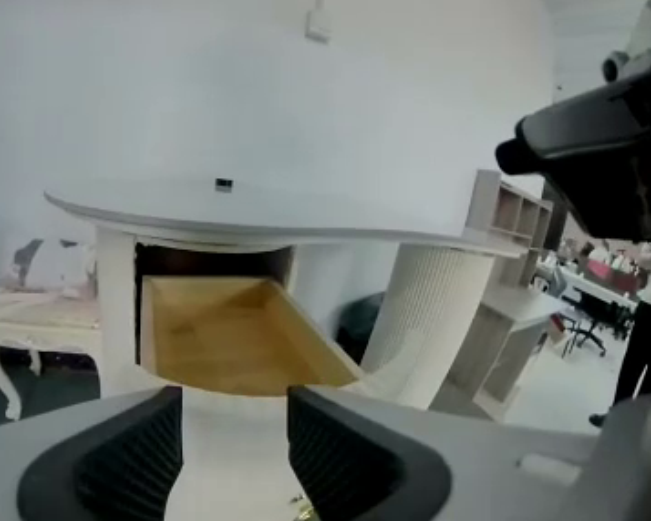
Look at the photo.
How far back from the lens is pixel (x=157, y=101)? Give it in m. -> around 0.614 meters
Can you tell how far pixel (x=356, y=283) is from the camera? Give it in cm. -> around 121.2 centimeters
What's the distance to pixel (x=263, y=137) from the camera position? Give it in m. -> around 0.813 meters
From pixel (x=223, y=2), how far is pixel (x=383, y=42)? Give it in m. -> around 0.614 meters
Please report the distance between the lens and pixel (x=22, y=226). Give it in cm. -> around 49.1 centimeters
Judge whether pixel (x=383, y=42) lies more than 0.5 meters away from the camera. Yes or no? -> yes
